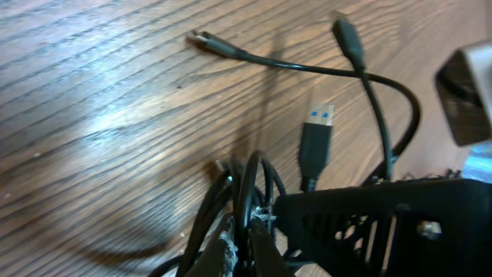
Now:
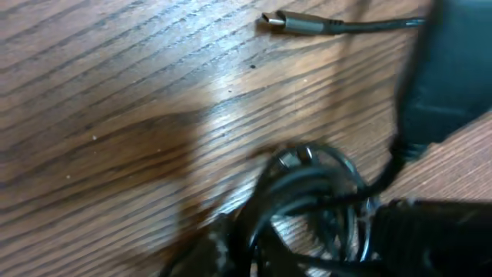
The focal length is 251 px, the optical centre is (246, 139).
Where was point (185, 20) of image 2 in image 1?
[121, 50]
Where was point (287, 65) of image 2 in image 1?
[205, 85]
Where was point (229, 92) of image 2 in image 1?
[162, 108]
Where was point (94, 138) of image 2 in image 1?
[37, 154]
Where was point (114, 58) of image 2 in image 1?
[57, 81]
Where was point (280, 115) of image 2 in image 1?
[203, 124]
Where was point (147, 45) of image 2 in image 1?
[87, 70]
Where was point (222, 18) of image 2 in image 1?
[152, 49]
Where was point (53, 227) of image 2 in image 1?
out of view
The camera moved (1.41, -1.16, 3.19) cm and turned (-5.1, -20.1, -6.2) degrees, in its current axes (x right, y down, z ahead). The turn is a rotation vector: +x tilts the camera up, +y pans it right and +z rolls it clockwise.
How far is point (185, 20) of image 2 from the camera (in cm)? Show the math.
In image 1: (121, 50)
Lens distortion: small
Without the rotation = (121, 50) rotated by (5.1, 20.1, 6.2) degrees = (226, 26)
Disparity in x = 226 - 185 = 41 px
Pixels from centre = 226 - 246 = -20 px
Depth = (focal length · move right - pixels from centre · move ahead) / disparity = (251 · 1.41 - (-20) · 3.19) / 41 = (353.91 - (-63.8)) / 41 = 417.71 / 41 = 10.2 cm
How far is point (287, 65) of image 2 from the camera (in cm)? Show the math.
In image 1: (205, 85)
Lens distortion: small
Without the rotation = (205, 85) rotated by (5.1, 20.1, 6.2) degrees = (302, 61)
Disparity in x = 302 - 287 = 15 px
Pixels from centre = 302 - 246 = 56 px
Depth = (focal length · move right - pixels from centre · move ahead) / disparity = (251 · 1.41 - 56 · 3.19) / 15 = (353.91 - 178.64) / 15 = 175.27 / 15 = 11.7 cm
